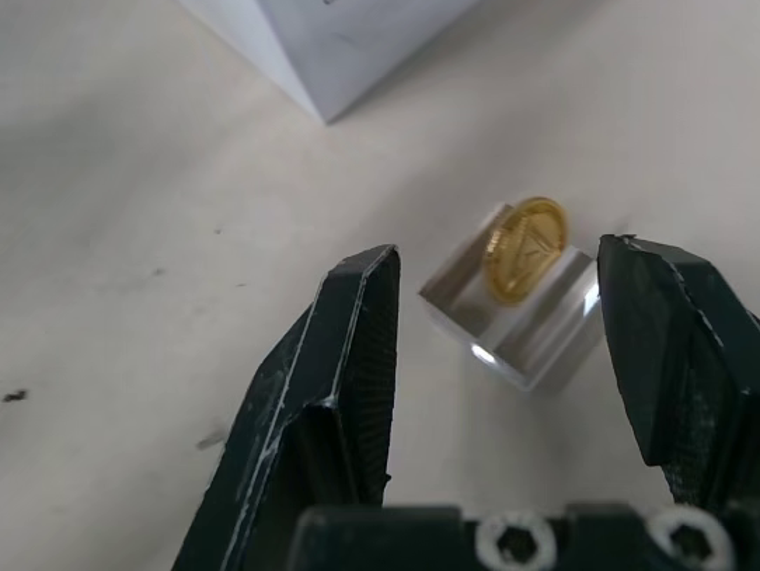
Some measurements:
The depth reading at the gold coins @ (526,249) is 12.5 cm.
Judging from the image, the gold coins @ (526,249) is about 2.5 cm long.
